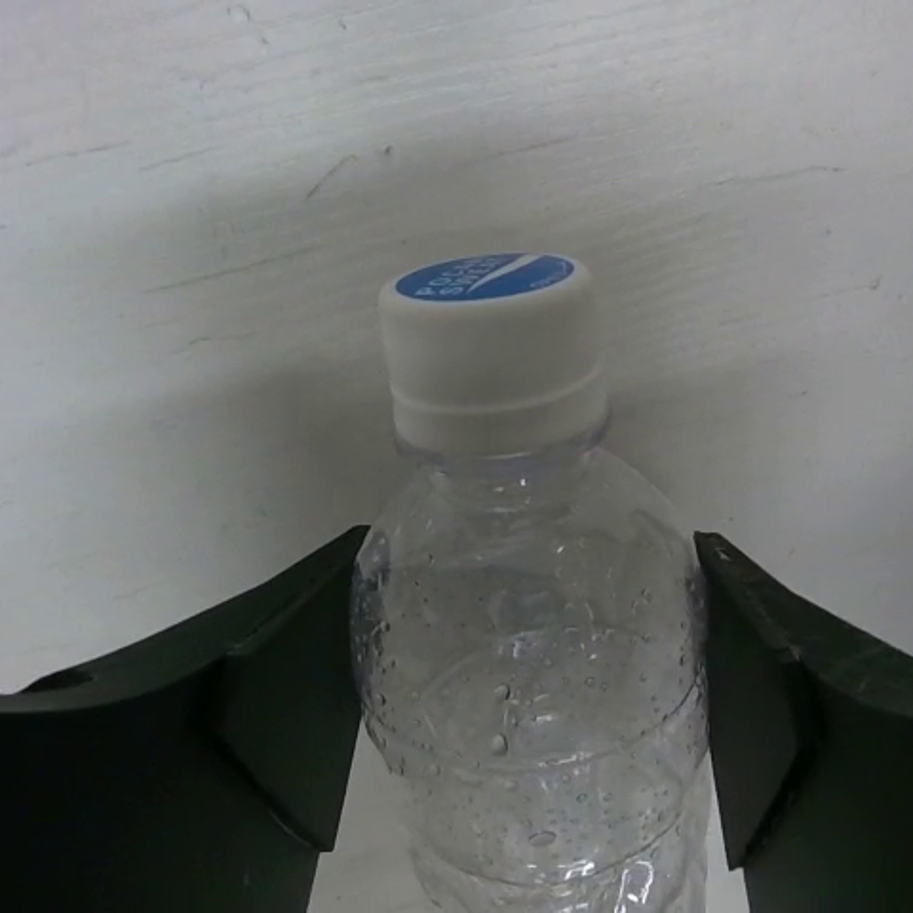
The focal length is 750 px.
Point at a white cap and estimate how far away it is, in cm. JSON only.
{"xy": [489, 328], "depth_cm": 10.5}
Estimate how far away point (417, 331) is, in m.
0.107
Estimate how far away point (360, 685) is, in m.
0.125
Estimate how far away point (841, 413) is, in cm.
16.0
